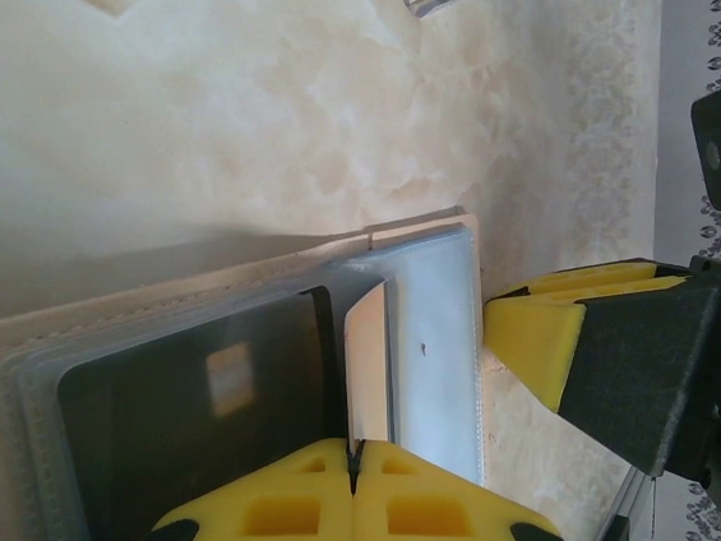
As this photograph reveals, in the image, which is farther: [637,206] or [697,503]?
[697,503]

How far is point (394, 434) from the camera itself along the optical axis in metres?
0.134

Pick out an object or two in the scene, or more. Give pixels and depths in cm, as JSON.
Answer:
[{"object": "pale card", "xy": [369, 357], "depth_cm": 11.9}]

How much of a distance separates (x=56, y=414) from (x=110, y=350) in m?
0.011

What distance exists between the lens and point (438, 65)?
158 millimetres

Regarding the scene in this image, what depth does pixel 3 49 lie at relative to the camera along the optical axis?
0.066 metres

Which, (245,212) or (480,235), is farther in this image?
(480,235)

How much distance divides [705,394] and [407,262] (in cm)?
9.6

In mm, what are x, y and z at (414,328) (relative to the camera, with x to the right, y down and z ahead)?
(15, 16, 141)

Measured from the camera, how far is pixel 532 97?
0.227m

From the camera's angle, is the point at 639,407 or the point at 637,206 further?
the point at 637,206

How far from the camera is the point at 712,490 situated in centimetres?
14.8

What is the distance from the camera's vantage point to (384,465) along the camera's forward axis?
0.263ft

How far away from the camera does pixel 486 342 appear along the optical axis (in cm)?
18.2

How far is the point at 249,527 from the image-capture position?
0.066 m

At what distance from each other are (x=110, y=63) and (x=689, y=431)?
173 millimetres

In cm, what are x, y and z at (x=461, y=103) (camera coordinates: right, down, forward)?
(3.4, -5.6, 17.2)

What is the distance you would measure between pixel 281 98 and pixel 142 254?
0.046 m
